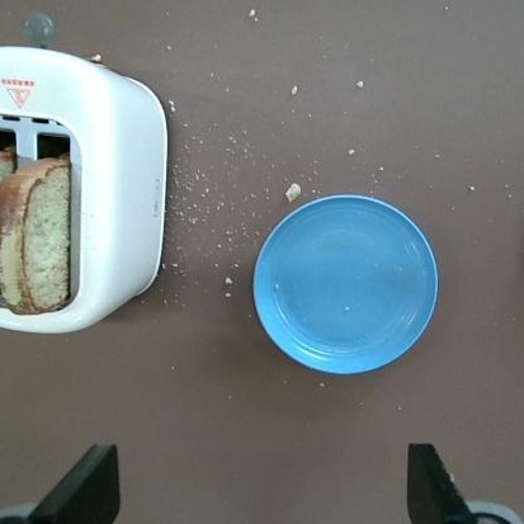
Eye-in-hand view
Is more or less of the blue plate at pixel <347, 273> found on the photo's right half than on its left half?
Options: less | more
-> more
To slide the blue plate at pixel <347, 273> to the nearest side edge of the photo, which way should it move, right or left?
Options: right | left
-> right
